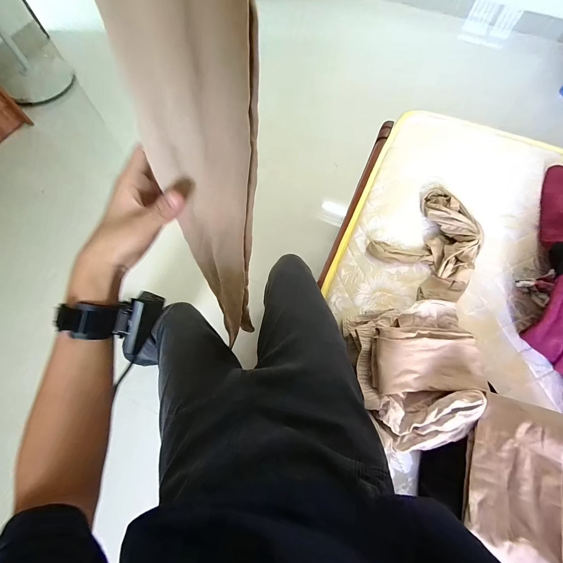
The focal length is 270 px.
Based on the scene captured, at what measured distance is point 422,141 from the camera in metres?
0.818

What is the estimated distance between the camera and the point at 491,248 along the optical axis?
673 mm

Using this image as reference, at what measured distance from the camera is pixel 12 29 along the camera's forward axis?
1368 millimetres

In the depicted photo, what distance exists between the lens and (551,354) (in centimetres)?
52.4

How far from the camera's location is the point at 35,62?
149.7 cm

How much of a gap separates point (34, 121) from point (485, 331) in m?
2.296

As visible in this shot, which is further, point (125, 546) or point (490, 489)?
point (490, 489)

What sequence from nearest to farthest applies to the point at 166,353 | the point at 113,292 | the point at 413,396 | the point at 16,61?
1. the point at 113,292
2. the point at 413,396
3. the point at 166,353
4. the point at 16,61

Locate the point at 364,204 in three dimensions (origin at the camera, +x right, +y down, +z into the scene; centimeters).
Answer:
(21.4, -19.9, 70.1)

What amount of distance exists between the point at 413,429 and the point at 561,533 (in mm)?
186

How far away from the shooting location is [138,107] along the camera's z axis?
0.192m

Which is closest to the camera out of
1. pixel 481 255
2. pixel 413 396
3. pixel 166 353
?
pixel 413 396

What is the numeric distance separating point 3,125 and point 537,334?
7.443 ft

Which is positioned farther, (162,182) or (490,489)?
(490,489)

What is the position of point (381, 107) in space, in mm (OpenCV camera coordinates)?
(665, -1161, 1806)

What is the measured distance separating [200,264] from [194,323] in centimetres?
27.1

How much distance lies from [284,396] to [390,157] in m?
0.687

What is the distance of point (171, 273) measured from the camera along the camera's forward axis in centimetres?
109.5

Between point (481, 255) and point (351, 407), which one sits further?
point (481, 255)

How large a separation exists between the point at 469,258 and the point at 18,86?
2247 millimetres

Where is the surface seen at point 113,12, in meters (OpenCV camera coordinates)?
(-0.092, -0.147, 0.148)

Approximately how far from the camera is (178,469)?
0.392m

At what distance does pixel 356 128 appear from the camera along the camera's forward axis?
184.2 centimetres
